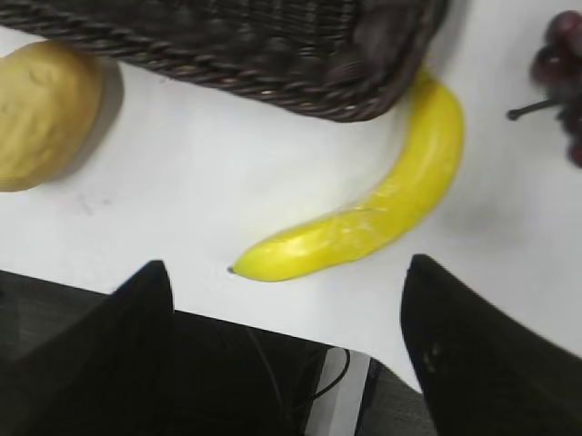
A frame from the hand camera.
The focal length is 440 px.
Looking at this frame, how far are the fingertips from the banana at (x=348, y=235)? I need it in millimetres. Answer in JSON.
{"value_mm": 157}
